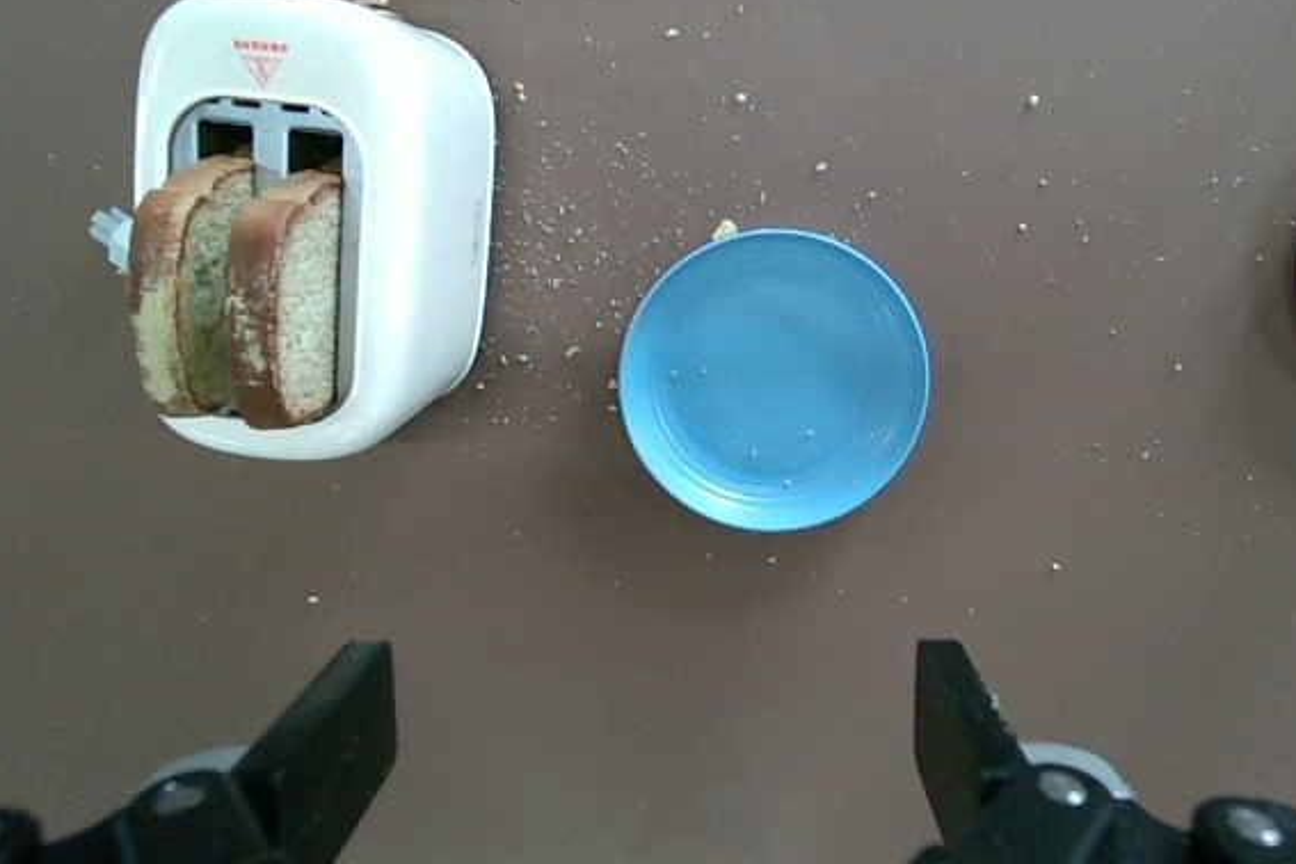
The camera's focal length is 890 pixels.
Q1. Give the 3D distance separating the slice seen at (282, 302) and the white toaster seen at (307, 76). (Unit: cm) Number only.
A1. 11.1

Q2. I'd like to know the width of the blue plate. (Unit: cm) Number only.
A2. 19.5

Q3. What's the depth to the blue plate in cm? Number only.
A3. 57.6

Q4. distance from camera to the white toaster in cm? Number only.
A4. 39.1

